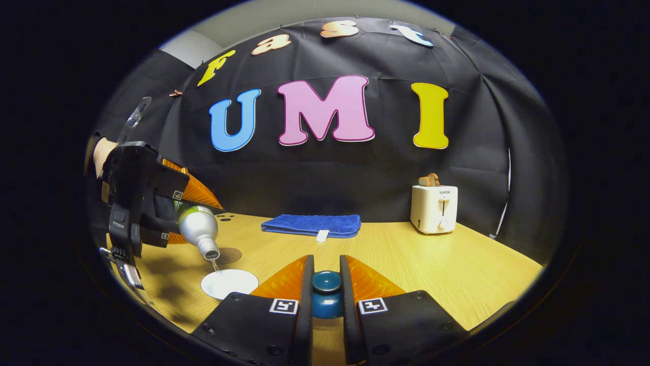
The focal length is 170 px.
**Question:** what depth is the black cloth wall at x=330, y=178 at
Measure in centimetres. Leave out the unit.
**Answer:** 66.6

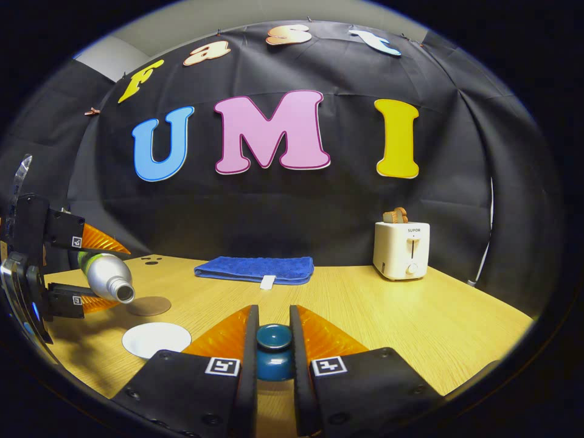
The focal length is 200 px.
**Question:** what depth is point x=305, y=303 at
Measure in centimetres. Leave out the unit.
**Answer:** 37.2

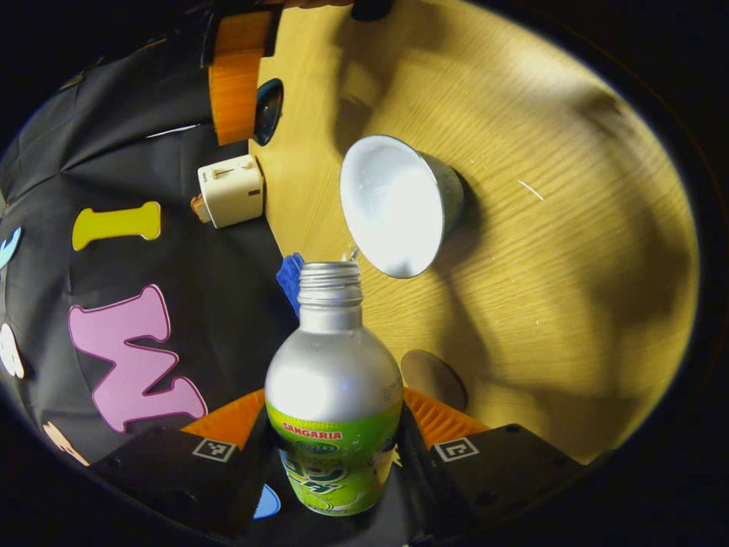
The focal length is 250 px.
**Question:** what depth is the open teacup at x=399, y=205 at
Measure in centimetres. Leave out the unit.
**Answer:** 14.0

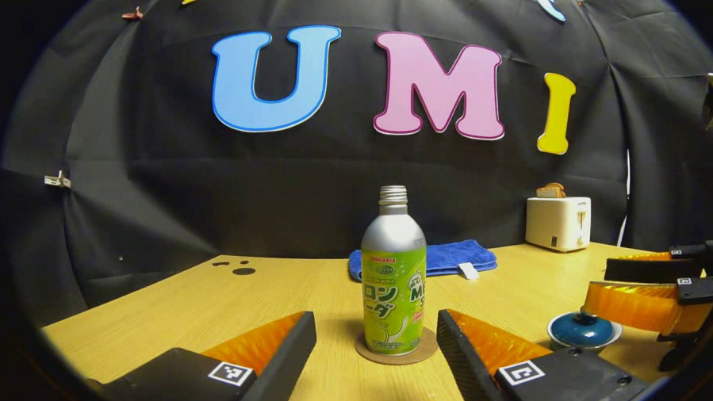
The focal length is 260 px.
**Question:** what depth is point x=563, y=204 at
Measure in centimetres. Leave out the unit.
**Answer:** 47.9

